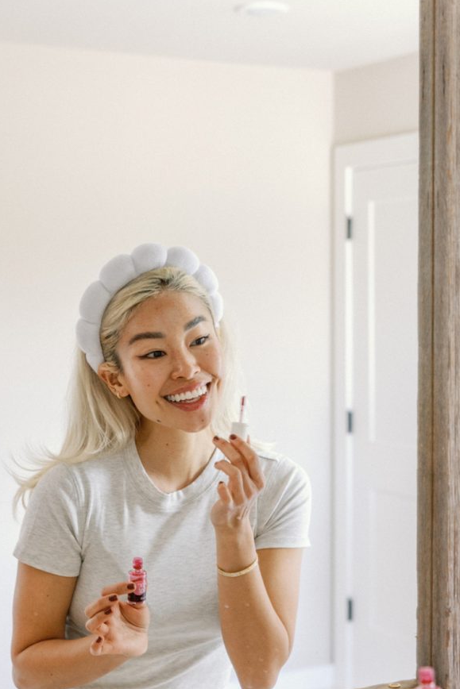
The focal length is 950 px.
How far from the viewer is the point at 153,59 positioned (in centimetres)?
100

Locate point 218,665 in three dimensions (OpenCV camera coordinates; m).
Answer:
(-0.01, 0.35, 1.03)

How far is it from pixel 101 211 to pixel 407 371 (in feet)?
1.37

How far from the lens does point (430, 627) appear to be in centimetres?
113

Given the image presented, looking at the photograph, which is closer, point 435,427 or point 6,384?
point 6,384

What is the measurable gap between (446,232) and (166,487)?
0.45 m

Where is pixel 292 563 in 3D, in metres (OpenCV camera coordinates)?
(0.07, 0.25, 1.08)

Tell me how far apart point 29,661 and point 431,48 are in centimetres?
82

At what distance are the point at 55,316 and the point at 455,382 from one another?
48 centimetres

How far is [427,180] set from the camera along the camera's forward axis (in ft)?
3.73

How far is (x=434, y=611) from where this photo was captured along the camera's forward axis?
44.6 inches

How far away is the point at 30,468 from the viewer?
95 centimetres

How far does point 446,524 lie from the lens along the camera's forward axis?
3.69 feet

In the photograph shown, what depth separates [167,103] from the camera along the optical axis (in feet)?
3.29

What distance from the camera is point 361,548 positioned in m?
1.12

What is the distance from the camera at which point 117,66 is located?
3.23 feet

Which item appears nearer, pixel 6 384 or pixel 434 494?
pixel 6 384

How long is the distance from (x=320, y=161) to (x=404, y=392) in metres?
0.29

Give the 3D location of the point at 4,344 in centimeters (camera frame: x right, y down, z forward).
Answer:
(-22, 0, 93)

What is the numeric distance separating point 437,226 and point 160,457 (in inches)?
16.9
